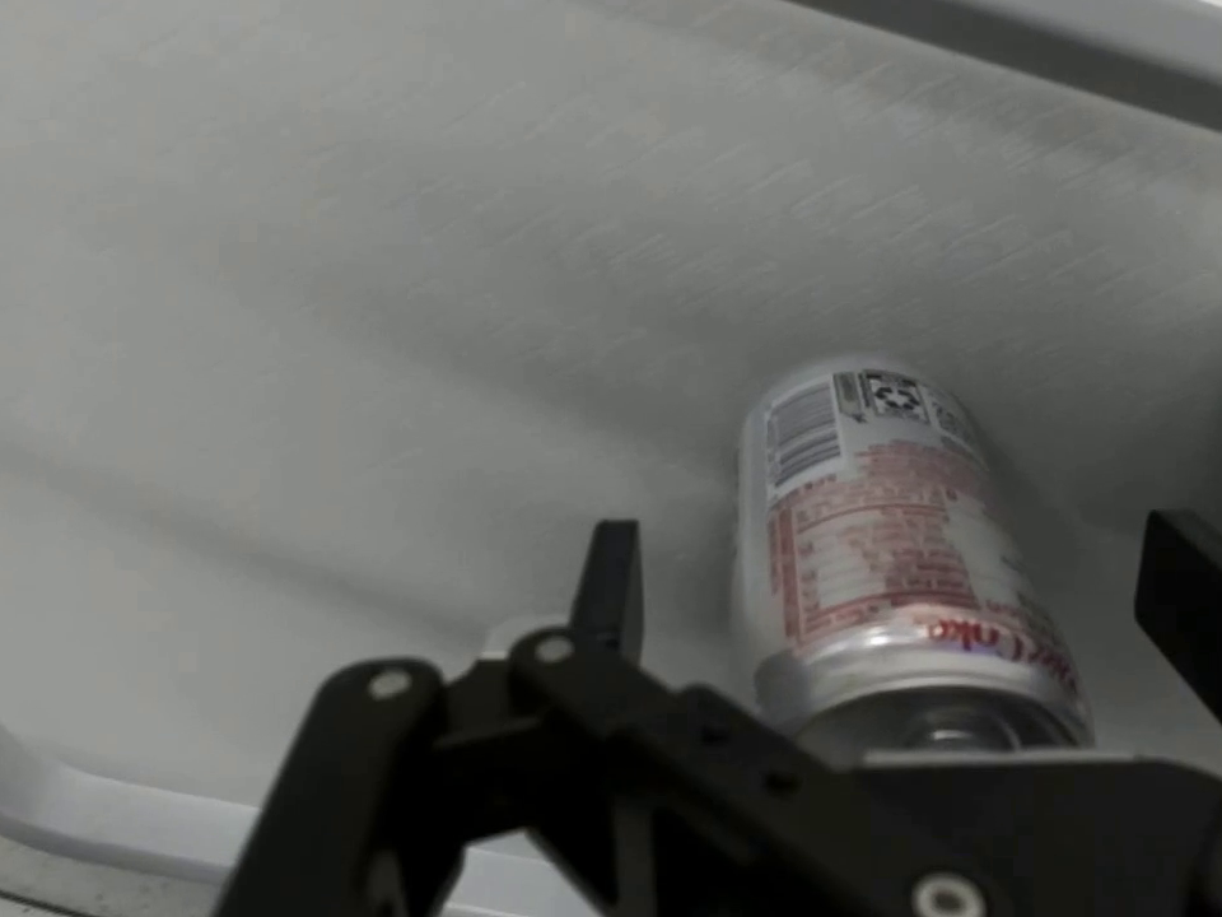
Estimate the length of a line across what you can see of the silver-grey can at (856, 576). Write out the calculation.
Real span ≈ 4.8 cm
Opposite edges: (738, 602), (1009, 543)
Span in the image = √((1009 − 738)² + (602 − 543)²) = 277 px
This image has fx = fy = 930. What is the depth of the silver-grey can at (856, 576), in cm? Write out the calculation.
Depth = focal length × real span / span in the image = 930 × 4.8 / 277 = 16.1 cm
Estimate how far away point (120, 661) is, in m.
0.27
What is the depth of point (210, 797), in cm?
29.3
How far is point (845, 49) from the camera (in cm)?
18.3
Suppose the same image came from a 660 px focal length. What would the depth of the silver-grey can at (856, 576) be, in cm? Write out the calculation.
Depth = focal length × real span / span in the image = 660 × 4.8 / 277 = 11.4 cm
